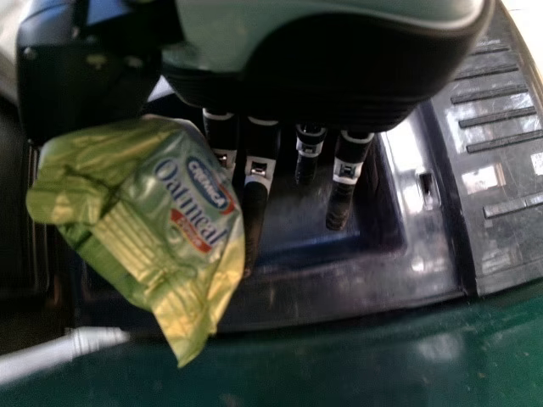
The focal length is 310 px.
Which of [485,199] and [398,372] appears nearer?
[398,372]

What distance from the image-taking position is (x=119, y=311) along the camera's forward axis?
23.6cm

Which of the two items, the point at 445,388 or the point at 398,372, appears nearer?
the point at 445,388

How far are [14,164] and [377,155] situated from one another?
295 millimetres

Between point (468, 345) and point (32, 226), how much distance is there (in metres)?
0.315

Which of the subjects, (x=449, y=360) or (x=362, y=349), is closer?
(x=449, y=360)

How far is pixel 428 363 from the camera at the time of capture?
117 mm

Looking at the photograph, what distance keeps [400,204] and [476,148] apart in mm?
64

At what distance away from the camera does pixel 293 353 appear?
0.179 metres

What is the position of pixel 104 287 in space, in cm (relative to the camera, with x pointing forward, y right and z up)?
(25.4, -16.9, -9.9)

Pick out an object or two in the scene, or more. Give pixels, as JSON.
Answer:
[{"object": "biscuit packet", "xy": [128, 204]}]

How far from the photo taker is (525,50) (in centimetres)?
17.3

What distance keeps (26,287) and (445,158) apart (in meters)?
0.320

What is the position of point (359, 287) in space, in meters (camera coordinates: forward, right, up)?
(0.203, 0.052, -0.071)

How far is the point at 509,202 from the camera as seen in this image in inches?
6.23

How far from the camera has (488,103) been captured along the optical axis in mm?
173

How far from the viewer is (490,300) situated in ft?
0.538

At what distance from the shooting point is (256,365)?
0.553ft
